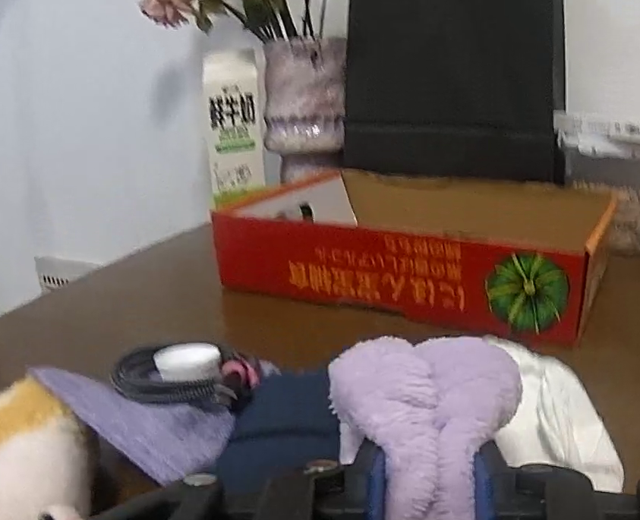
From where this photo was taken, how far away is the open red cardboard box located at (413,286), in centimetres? Approximately 41.3 cm.
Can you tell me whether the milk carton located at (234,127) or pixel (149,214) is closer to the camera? The milk carton located at (234,127).
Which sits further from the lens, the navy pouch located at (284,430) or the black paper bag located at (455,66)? The black paper bag.
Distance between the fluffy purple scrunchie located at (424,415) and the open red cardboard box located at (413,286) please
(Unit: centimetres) Approximately 29.5 cm.
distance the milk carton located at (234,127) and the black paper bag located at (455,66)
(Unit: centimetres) Approximately 28.7 cm.
